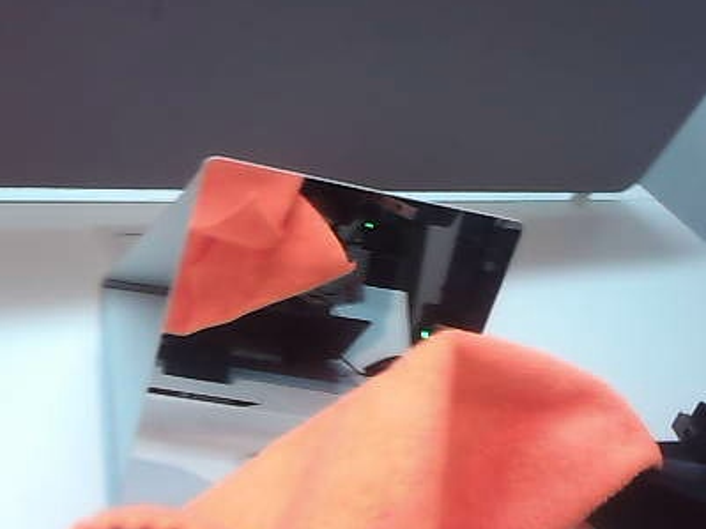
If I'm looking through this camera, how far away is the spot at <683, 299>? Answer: Around 101.1 cm
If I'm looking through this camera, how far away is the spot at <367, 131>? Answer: Around 79.1 cm
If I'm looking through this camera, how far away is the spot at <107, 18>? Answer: Around 57.0 cm
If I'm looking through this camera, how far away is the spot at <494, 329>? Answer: Around 78.7 cm
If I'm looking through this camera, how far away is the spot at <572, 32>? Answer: Around 84.1 cm
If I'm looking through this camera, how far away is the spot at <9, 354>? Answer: Around 52.6 cm
